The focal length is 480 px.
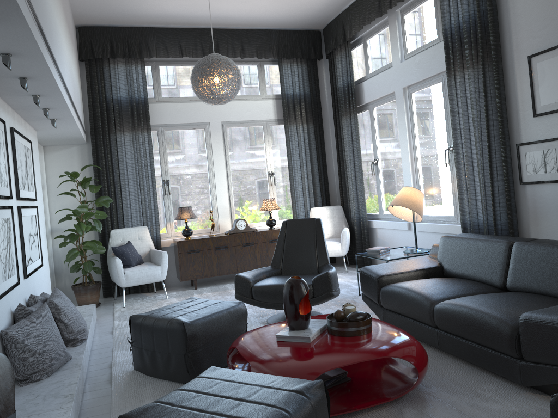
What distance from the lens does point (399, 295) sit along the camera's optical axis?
324 cm

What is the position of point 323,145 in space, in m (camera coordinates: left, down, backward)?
(-0.63, -0.63, -6.80)

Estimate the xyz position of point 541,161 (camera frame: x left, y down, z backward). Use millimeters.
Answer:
(-1971, -209, -3627)

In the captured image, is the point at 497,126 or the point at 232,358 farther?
the point at 497,126

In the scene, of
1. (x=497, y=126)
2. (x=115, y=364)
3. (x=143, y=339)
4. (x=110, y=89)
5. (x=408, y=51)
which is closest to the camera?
(x=143, y=339)

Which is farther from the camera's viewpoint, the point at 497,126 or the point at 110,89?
the point at 110,89

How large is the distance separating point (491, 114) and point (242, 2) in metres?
3.14

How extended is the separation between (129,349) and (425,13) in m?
4.16

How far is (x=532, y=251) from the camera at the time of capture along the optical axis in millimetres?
2940

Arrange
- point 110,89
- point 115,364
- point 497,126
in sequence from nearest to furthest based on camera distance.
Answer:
point 115,364 → point 497,126 → point 110,89

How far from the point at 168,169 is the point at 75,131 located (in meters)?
1.46

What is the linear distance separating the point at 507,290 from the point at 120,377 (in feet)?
8.30

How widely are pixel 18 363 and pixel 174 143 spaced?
3.91 metres

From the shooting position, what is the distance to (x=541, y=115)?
3588 mm

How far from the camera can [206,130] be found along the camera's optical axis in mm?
6370

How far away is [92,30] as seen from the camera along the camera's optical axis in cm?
582

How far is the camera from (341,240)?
5987 millimetres

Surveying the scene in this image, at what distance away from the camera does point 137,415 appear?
165 cm

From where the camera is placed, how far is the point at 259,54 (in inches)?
256

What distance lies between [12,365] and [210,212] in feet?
11.3

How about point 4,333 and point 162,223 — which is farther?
point 162,223

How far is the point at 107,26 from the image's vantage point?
19.2 feet

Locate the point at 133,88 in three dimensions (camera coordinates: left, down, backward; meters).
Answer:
(1.80, -1.25, -5.98)
